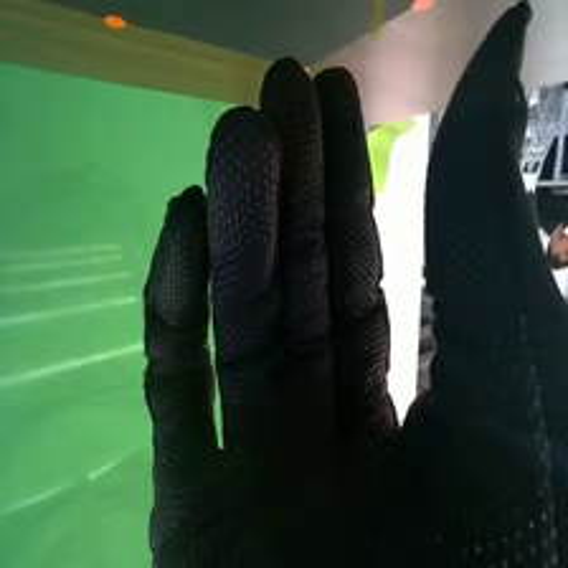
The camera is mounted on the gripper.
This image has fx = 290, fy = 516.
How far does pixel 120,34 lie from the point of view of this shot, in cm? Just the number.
21.3
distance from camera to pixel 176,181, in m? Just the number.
1.034
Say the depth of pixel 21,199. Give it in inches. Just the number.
32.3
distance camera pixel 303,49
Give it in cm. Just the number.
23.7
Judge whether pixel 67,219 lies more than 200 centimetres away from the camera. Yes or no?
No
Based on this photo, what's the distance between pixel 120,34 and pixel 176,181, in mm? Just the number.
872
